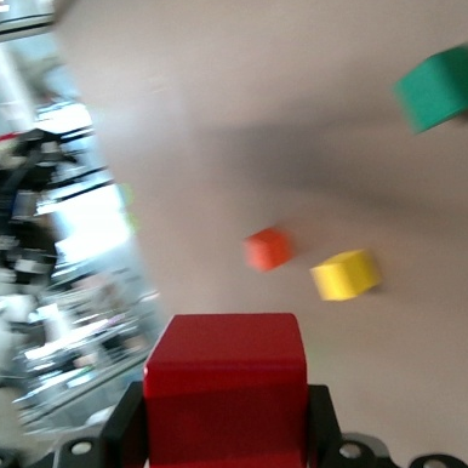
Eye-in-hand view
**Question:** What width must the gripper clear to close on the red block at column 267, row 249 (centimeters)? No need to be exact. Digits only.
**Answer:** 8

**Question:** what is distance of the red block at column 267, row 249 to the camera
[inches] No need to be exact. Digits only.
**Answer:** 30

